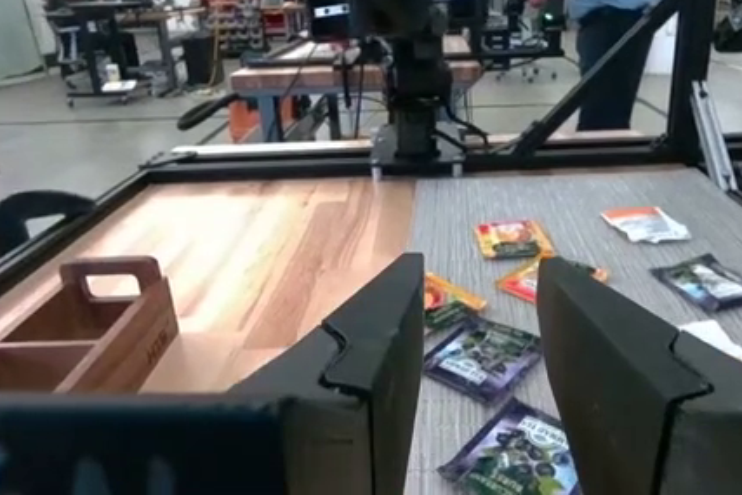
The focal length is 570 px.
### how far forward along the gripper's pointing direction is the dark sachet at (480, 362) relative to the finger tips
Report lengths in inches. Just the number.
8.6

